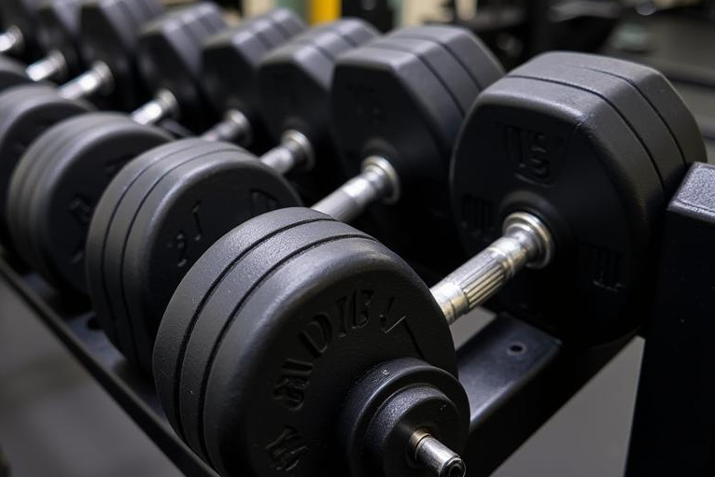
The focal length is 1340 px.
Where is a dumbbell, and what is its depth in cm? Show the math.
Pixel: (371, 329)
Endpoints: (195, 451), (684, 110)
Size in pixels = sqrt((684 - 195)**2 + (451 - 110)**2) = 596 px
True size ~ 34.3 cm
Distance = focal length * true size / size in pixels = 1340 * 34.3 / 596 = 77.1 cm
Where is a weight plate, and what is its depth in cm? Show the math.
Pixel: (569, 197)
Endpoints: (505, 77), (623, 335)
Size in pixels = sqrt((623 - 505)**2 + (335 - 77)**2) = 284 px
True size ~ 17.8 cm
Distance = focal length * true size / size in pixels = 1340 * 17.8 / 284 = 84.0 cm
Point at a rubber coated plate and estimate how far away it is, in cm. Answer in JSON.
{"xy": [294, 349], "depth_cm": 73.1}
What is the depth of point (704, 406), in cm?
79.4
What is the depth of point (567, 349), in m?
0.889
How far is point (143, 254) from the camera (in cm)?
87.6
